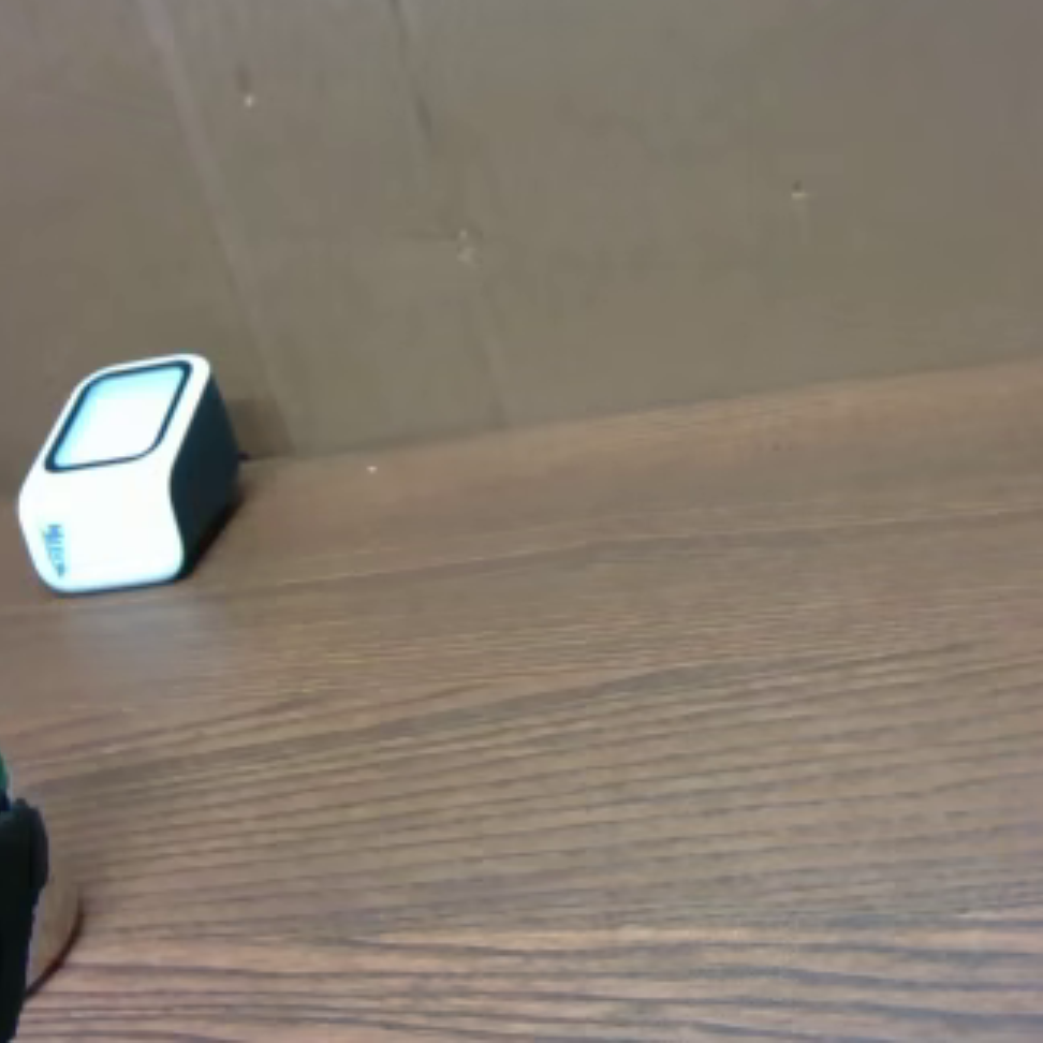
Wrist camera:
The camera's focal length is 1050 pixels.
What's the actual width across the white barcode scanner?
~12.1 centimetres
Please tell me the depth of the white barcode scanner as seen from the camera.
~54.3 centimetres
